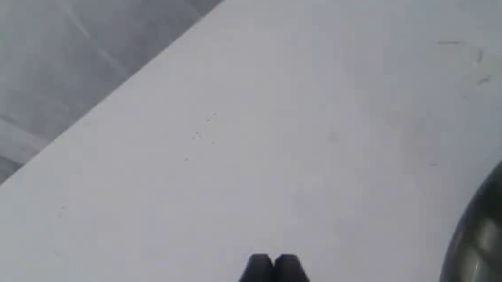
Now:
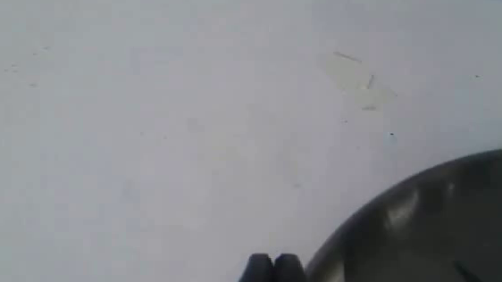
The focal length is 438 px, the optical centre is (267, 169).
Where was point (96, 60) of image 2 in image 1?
[248, 112]
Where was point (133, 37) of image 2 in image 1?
[270, 85]
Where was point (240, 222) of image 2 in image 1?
[388, 207]
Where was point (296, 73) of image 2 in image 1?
[407, 72]
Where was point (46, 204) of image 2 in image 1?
[240, 226]
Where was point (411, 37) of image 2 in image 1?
out of view
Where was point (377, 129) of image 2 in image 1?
[495, 98]
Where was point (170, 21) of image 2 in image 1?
[295, 64]
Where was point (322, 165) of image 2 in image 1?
[450, 143]
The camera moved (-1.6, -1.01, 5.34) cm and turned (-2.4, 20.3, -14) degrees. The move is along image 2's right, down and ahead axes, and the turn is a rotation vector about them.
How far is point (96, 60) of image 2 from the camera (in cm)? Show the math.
Same point in image 1: (248, 112)
Lens distortion: small
Corrected for the turn = (248, 112) rotated by (2.4, -20.3, 14) degrees = (103, 65)
Disparity in x = 103 - 96 = 7 px, too small to triangulate
Depth ≈ 29.2 cm
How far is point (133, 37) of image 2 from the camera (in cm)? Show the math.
Same point in image 1: (270, 85)
Lens distortion: small
Corrected for the turn = (270, 85) rotated by (2.4, -20.3, 14) degrees = (134, 44)
Disparity in y = 44 - 37 = 7 px, too small to triangulate
Depth ≈ 29.7 cm
